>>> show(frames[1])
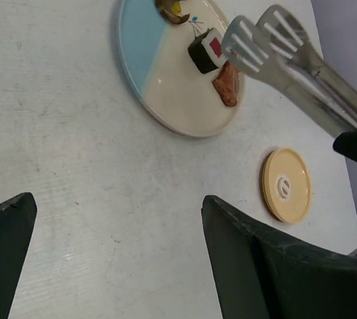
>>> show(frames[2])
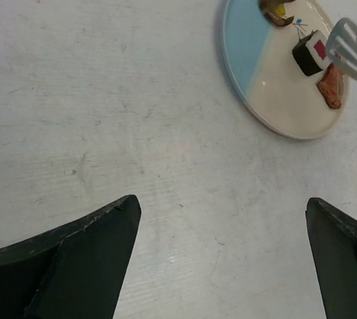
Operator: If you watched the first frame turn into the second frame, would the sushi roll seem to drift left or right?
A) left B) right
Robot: B)
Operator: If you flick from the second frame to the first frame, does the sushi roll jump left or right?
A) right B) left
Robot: B)
